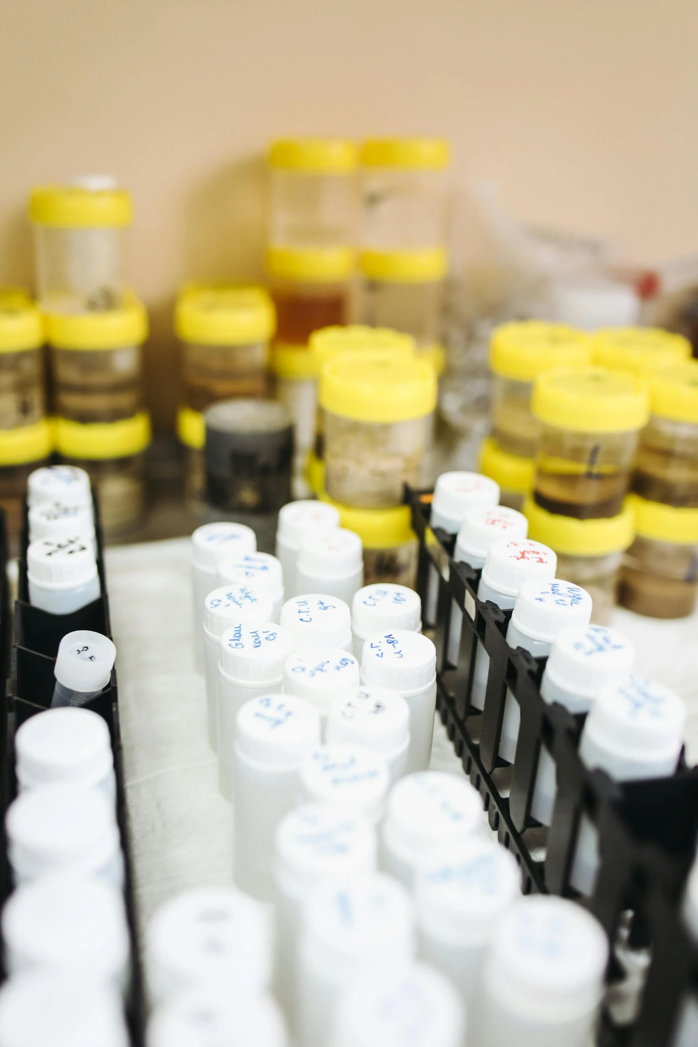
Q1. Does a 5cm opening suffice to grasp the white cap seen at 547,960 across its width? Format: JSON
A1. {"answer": true}

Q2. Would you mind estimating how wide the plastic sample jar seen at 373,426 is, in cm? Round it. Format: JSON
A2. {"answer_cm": 5}

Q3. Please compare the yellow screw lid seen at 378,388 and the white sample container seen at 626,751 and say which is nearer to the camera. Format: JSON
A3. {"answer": "white sample container"}

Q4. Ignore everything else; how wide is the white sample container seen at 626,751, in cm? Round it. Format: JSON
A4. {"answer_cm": 3}

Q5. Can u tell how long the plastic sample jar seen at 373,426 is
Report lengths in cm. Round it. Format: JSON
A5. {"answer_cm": 7}

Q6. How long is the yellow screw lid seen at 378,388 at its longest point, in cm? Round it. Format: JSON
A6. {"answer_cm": 5}

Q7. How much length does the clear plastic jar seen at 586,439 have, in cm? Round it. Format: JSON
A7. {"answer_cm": 7}

